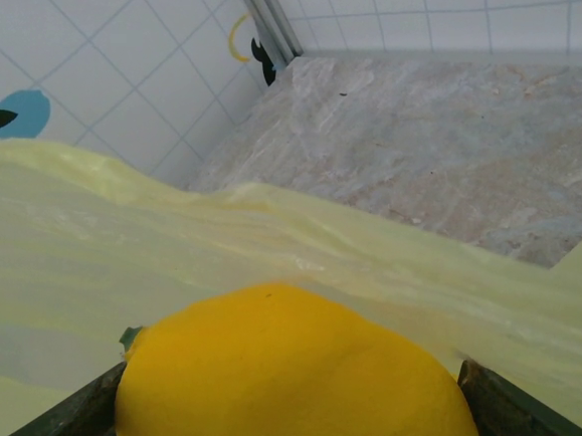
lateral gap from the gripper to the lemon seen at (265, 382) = Left by 7 mm
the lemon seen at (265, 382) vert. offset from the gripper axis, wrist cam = Up by 13 mm
